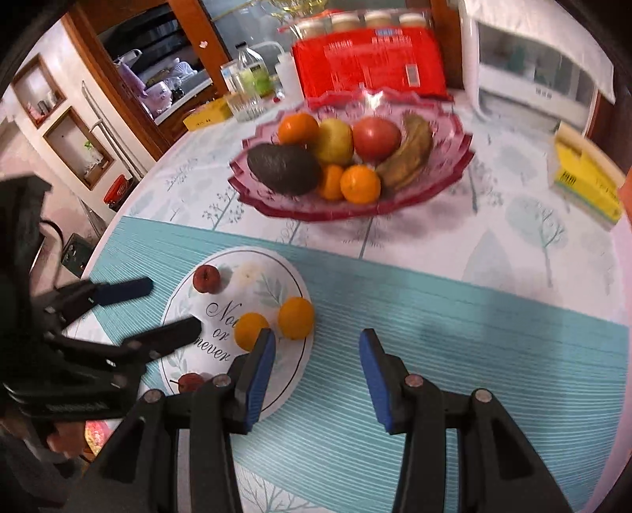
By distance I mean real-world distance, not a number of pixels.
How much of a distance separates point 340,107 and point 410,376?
14.36 inches

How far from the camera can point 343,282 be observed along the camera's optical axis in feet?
0.731

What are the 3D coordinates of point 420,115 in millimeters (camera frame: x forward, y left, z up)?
(232, -128, 193)

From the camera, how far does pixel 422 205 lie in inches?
9.43

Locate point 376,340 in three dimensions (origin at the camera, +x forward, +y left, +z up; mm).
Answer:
(109, -28, -33)

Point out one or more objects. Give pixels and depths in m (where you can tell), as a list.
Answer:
- white printed circle (221, 316): 0.240 m
- yellow pack (585, 182)
- oranges (295, 318): 0.190 m
- white appliance (529, 79)
- pink glass fruit bowl (446, 174)

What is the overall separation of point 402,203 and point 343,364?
135 mm

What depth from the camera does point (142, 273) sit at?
1.051 ft

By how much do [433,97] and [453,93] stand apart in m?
0.088

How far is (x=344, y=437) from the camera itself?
0.158m

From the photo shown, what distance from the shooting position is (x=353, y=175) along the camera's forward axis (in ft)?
0.714

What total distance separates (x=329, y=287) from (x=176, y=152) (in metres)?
0.615

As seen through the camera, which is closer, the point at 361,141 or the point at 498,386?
the point at 498,386

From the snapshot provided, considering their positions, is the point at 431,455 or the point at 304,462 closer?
the point at 431,455

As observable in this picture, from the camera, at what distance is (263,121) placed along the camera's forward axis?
1.483ft

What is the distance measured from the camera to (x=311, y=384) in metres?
0.186

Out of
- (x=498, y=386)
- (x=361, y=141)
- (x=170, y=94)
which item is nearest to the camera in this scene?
(x=498, y=386)

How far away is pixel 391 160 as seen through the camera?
0.225 m
